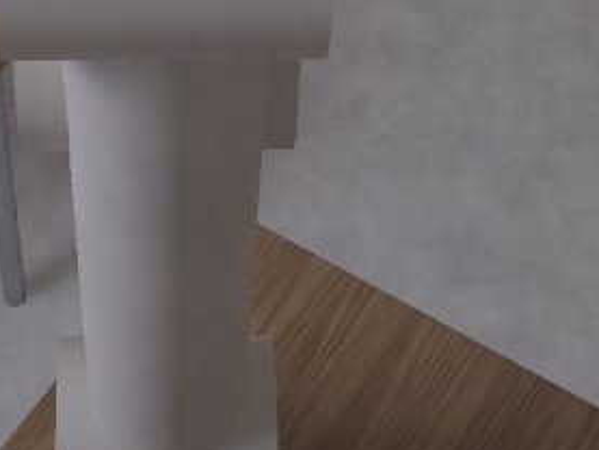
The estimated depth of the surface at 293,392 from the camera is 1.23 meters.
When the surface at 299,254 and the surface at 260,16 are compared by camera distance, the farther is the surface at 299,254.
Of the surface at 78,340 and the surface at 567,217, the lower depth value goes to the surface at 78,340.
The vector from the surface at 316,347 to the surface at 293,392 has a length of 0.04 meters.
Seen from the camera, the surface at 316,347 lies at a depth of 1.26 meters.
